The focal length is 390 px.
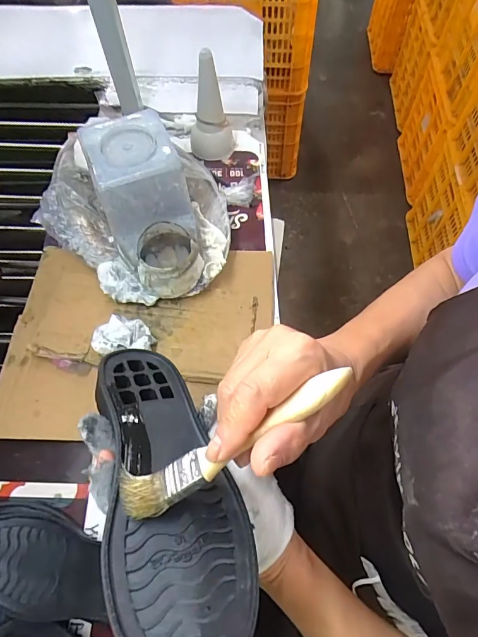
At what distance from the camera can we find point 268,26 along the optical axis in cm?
110.9

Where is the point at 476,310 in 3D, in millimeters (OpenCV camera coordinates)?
(150, -5, 245)

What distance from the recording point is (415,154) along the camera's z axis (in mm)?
1519

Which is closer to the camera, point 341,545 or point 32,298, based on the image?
point 341,545

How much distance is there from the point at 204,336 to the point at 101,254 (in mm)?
191

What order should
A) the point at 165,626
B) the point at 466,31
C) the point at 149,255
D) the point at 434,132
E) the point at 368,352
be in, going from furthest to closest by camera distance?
1. the point at 434,132
2. the point at 466,31
3. the point at 149,255
4. the point at 368,352
5. the point at 165,626

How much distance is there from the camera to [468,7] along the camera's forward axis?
1.143 m

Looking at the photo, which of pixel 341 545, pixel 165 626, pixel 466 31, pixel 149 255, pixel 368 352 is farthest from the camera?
pixel 466 31

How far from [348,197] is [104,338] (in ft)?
4.705

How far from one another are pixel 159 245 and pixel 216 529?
35.9 cm

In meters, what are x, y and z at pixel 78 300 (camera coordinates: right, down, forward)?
(-0.206, -0.023, 0.503)

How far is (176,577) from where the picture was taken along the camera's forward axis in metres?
0.197

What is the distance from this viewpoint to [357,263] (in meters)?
1.467

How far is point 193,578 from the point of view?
0.647 ft

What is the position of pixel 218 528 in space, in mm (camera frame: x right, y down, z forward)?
(-12, 120, 223)

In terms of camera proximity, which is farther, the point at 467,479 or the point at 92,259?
the point at 92,259

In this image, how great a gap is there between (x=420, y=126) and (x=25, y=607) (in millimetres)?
1742

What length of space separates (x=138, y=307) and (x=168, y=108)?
481mm

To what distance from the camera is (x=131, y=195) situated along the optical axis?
0.439 meters

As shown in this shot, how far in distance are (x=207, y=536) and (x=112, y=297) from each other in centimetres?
33.9

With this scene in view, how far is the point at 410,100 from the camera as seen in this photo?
62.88 inches

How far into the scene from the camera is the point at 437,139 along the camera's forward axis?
129.9cm

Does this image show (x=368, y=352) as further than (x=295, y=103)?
No
